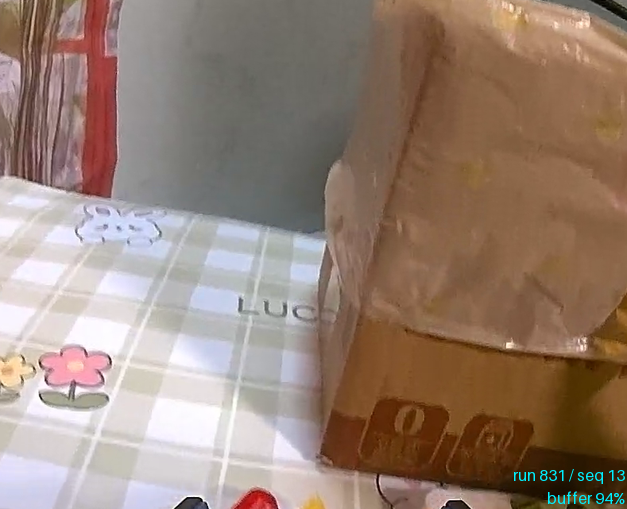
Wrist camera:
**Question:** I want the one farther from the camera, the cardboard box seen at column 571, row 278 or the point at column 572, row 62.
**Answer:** the cardboard box seen at column 571, row 278

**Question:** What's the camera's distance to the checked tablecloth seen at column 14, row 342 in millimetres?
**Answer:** About 318 mm.

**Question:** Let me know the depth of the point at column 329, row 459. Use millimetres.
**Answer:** Maybe 274 mm.

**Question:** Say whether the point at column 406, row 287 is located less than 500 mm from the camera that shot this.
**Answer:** yes

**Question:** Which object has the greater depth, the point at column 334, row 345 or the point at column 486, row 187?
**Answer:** The point at column 334, row 345.

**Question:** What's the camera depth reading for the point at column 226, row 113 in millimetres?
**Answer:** It's about 1316 mm away.

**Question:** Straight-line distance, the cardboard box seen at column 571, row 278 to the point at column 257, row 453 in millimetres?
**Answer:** approx 169 mm

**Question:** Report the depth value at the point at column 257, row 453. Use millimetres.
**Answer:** 280 mm, roughly.

